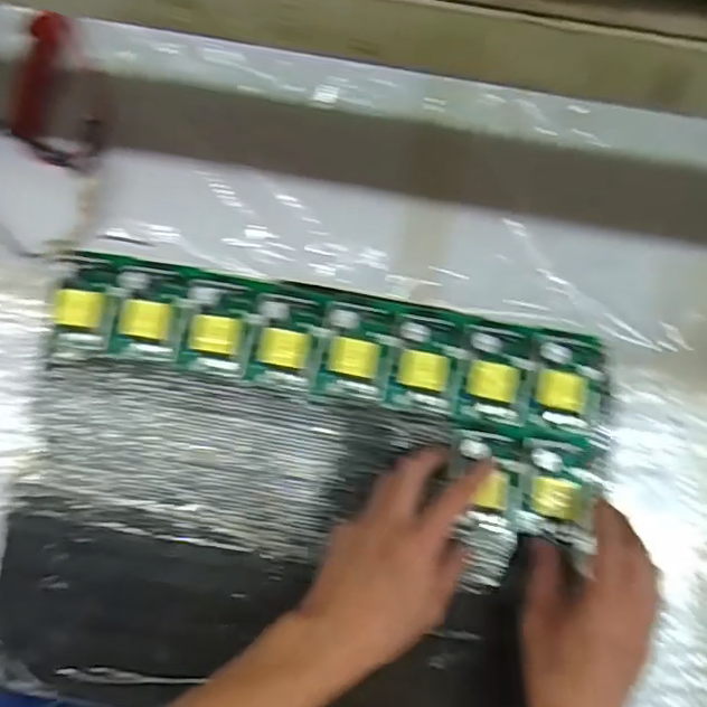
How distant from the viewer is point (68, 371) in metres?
0.56

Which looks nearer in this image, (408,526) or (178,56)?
(408,526)

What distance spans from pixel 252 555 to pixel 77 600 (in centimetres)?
14.3

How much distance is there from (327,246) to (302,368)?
0.463 ft

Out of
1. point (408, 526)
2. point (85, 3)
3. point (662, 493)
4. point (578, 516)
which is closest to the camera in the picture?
point (85, 3)

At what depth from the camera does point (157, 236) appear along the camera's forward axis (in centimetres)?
61.9

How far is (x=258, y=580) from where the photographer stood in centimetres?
53.7

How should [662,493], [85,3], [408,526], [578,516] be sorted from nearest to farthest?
[85,3]
[408,526]
[578,516]
[662,493]

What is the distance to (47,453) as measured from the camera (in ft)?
1.81

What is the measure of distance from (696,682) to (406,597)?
312mm

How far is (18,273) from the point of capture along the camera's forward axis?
61.5 centimetres

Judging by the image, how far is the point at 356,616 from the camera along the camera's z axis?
43.4 cm

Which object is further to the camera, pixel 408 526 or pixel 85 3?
pixel 408 526

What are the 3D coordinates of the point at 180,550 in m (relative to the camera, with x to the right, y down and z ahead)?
(-0.140, 0.160, 0.539)

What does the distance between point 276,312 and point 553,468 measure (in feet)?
0.82

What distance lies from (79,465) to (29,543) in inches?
2.85

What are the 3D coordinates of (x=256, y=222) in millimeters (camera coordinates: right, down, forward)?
(-91, -123, 624)

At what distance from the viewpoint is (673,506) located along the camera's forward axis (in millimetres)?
597

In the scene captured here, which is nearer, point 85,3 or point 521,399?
point 85,3

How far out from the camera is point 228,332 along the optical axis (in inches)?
21.12

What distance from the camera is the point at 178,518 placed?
0.54m

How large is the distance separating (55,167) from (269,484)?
0.35 m

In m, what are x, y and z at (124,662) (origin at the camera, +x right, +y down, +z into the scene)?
(-0.182, 0.247, 0.529)
